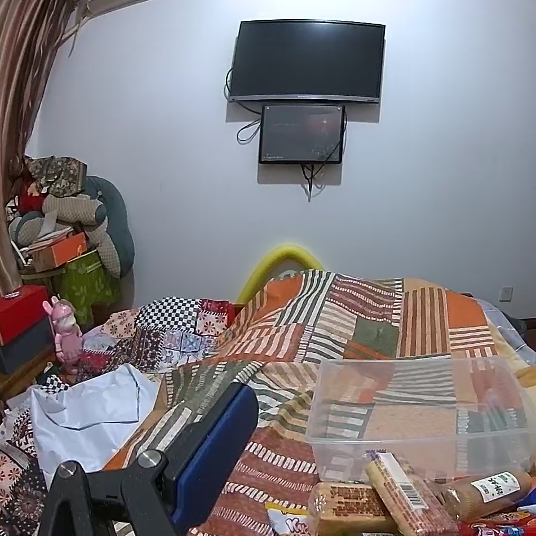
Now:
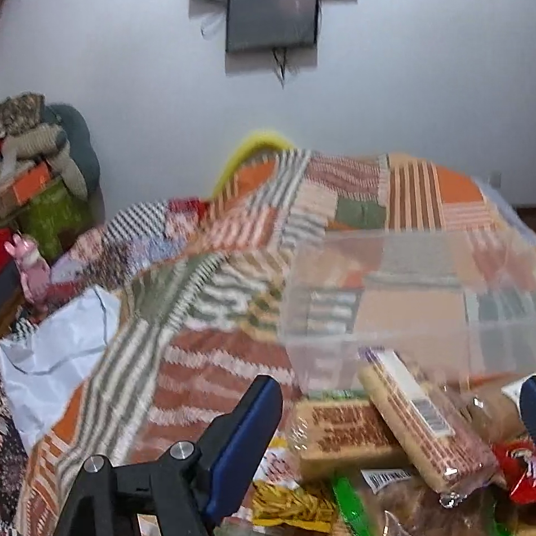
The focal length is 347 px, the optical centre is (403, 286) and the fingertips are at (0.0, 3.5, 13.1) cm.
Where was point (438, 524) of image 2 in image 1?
out of view
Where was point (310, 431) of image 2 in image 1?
[327, 501]
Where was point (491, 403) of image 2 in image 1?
[461, 492]
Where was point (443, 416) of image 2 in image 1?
[421, 497]
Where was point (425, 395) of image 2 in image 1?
[410, 483]
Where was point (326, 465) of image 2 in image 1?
[337, 527]
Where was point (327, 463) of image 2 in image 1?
[338, 524]
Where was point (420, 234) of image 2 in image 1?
[427, 356]
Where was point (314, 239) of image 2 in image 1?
[334, 356]
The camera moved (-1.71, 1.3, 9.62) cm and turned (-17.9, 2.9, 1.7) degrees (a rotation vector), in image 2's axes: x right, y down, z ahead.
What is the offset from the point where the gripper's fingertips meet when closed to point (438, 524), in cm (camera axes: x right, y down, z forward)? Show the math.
Match in image 1: out of view, so can't triangulate
Estimated depth ≈ 15.2 cm
Right of the camera ≈ 1.9 cm
Down from the camera ≈ 12.6 cm
Offset = (right, down, depth) - fingertips = (1.9, 12.6, 15.2) - (0.0, 3.5, 13.1) = (1.9, 9.1, 2.1) cm
Would the fingertips close on that exact spot? no
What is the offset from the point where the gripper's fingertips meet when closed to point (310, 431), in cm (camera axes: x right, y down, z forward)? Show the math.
Match in image 1: (327, 501)
Lens distortion: too large to triangulate
Estimated depth ≈ 18.3 cm
Right of the camera ≈ -5.4 cm
Down from the camera ≈ 8.4 cm
Offset = (right, down, depth) - fingertips = (-5.4, 8.4, 18.3) - (0.0, 3.5, 13.1) = (-5.4, 4.9, 5.2) cm
Would the fingertips close on that exact spot? no
